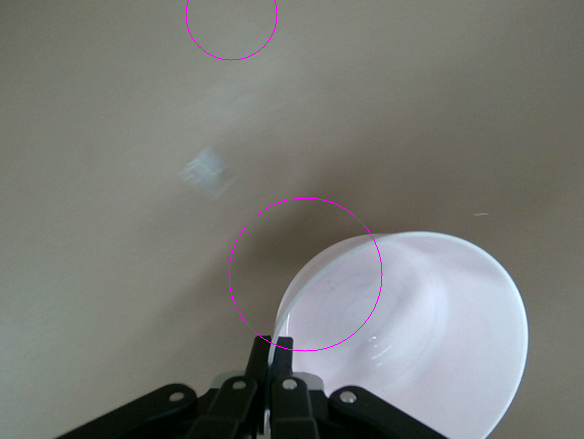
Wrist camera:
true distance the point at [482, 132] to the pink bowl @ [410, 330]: 0.158 meters
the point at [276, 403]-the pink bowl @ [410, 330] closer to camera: The point at [276, 403]
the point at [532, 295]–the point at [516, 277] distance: 0.025 meters
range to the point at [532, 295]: 0.300 meters
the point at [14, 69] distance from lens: 0.225 meters
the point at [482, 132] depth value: 0.263 meters
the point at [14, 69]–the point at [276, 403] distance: 0.260 meters
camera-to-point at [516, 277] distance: 0.295 meters
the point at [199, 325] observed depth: 0.277 meters
